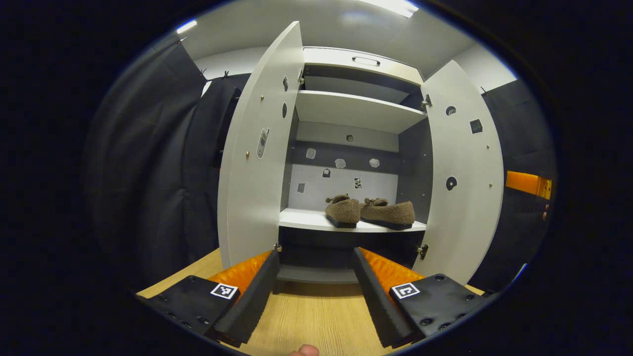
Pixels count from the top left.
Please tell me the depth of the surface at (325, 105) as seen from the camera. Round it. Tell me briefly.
0.51 m.

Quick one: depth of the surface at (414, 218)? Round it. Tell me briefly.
The depth is 0.34 m.

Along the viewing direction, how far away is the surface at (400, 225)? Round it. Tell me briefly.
Looks like 0.34 m.

